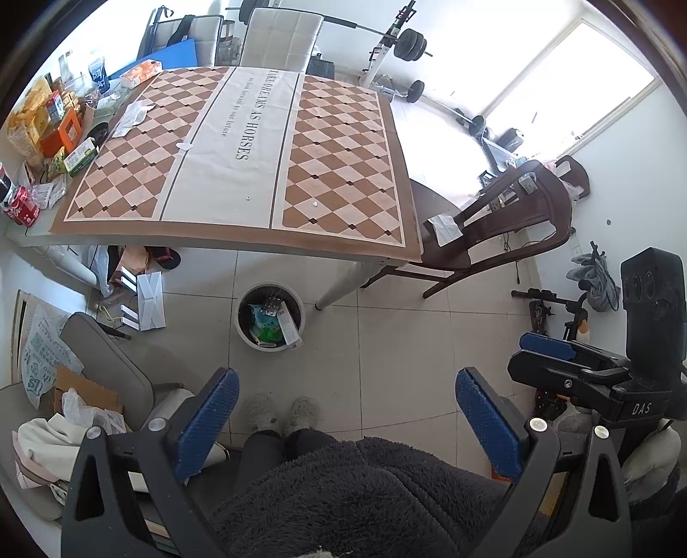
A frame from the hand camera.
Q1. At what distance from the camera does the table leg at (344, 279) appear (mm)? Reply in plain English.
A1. Its depth is about 844 millimetres.

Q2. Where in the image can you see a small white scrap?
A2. (185, 146)

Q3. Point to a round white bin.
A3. (271, 317)

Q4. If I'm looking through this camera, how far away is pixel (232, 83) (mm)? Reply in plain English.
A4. Pixel (232, 83) sits about 544 millimetres away.

